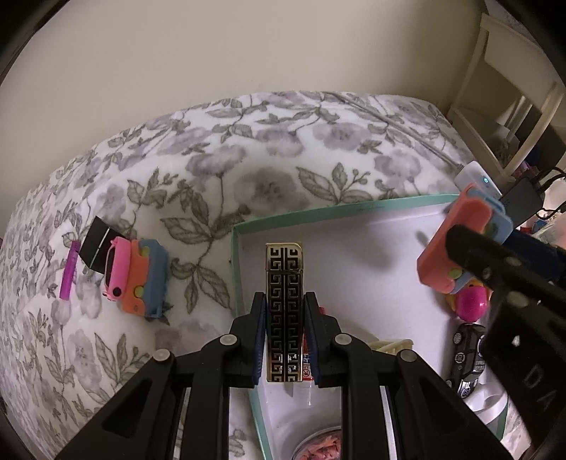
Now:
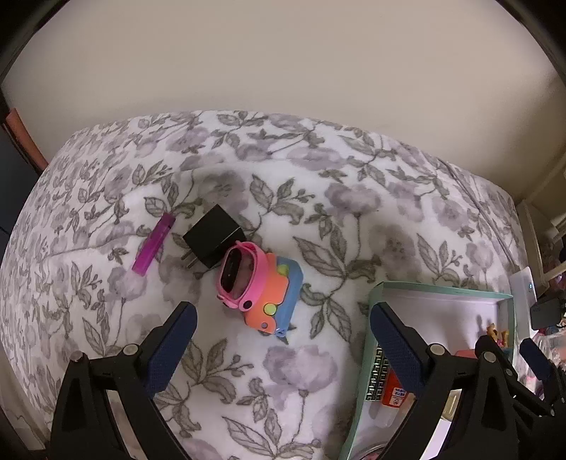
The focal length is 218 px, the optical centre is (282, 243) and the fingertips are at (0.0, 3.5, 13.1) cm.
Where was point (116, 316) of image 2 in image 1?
[60, 342]
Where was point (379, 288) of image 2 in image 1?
[233, 237]
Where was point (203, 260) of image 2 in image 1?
[93, 268]
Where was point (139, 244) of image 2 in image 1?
[62, 275]
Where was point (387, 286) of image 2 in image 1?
[243, 232]
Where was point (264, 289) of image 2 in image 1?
[128, 274]
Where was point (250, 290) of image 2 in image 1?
[114, 277]
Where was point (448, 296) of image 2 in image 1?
[348, 220]
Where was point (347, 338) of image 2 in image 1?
[226, 304]
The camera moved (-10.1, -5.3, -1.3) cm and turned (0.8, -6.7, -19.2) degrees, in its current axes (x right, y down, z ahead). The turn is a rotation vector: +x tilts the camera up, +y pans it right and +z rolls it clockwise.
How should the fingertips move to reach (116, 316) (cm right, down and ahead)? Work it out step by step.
Match in image 1: (60, 342)
Lens distortion: too large to triangulate
Depth by eye ≈ 18.8 cm
Right of the camera ≈ -19.3 cm
Down from the camera ≈ 8.5 cm
From the fingertips = (right, down, depth) − fingertips = (-19.3, 8.5, 18.8) − (0.0, 3.5, 13.1) = (-19.3, 5.0, 5.7) cm
Between the fingers? no
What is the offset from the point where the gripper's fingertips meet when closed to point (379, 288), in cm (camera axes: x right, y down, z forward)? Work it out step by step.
Match in image 1: (233, 237)
Lens distortion: too large to triangulate
Depth by eye ≈ 17.4 cm
Right of the camera ≈ 8.5 cm
Down from the camera ≈ 4.0 cm
From the fingertips = (right, down, depth) − fingertips = (8.5, 4.0, 17.4) − (0.0, 3.5, 13.1) = (8.5, 0.5, 4.3) cm
Between the fingers? no
